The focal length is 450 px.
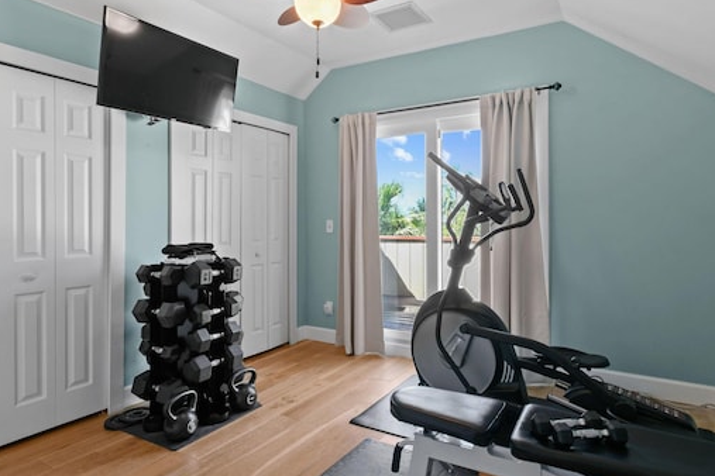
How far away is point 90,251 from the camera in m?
2.75

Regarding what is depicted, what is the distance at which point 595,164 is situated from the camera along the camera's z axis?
306cm

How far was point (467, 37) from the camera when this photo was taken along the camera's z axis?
351 cm

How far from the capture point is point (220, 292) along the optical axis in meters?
2.77

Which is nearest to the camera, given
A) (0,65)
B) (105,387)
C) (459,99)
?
(0,65)

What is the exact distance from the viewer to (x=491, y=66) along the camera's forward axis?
3442 mm

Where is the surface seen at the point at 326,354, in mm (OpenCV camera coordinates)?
(-272, 1029, 3976)

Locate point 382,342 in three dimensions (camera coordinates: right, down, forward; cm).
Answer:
(22, 92, 392)

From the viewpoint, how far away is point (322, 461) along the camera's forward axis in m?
2.20

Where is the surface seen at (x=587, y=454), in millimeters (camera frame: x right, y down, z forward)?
(673, 633, 1297)

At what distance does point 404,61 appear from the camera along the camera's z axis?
12.6 feet

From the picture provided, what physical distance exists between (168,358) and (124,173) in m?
1.22

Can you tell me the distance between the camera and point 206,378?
8.25ft

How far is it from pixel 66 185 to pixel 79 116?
420 mm

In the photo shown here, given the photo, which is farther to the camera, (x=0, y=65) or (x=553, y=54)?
(x=553, y=54)

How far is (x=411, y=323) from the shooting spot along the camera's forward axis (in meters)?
4.04

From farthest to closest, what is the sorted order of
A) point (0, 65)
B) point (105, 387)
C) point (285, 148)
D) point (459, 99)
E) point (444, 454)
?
point (285, 148), point (459, 99), point (105, 387), point (0, 65), point (444, 454)

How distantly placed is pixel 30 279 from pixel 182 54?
5.18ft

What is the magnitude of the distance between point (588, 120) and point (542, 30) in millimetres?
763

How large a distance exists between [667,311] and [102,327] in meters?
3.59

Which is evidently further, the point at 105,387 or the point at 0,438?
the point at 105,387

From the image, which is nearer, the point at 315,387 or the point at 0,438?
the point at 0,438

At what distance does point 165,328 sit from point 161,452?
0.64m
